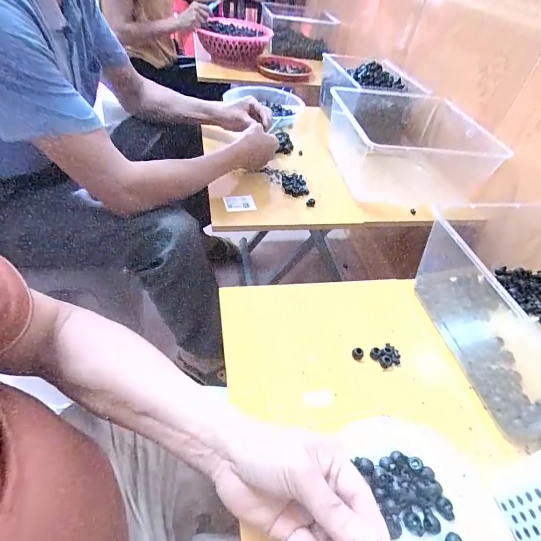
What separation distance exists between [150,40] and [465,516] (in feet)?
4.723

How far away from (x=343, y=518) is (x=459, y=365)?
1.035ft

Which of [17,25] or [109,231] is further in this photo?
[109,231]

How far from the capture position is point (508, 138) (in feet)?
2.267

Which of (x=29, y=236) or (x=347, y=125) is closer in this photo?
(x=29, y=236)

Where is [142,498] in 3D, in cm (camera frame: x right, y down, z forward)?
(-14.1, 25.1, 37.7)

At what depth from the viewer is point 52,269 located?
0.646 m

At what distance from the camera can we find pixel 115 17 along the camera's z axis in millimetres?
1114

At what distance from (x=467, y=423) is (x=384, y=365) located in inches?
4.45

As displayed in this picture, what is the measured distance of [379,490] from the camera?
12.98 inches

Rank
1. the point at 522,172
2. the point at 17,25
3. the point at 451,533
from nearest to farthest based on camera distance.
1. the point at 451,533
2. the point at 17,25
3. the point at 522,172

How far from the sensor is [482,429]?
408 millimetres

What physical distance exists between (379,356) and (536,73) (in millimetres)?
609

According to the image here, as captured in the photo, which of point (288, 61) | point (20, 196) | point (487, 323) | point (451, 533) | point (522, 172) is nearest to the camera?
point (451, 533)

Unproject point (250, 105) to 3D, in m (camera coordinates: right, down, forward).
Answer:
(-0.046, -0.371, 0.769)

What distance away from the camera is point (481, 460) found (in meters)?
0.384

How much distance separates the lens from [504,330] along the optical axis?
51.2cm

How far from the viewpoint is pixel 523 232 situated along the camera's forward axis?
64.2 centimetres

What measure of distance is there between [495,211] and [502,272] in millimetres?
183

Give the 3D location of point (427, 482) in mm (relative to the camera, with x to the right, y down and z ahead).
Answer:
(154, 209, 336)

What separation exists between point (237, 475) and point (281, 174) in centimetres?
61.6

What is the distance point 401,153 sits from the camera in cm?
83.0
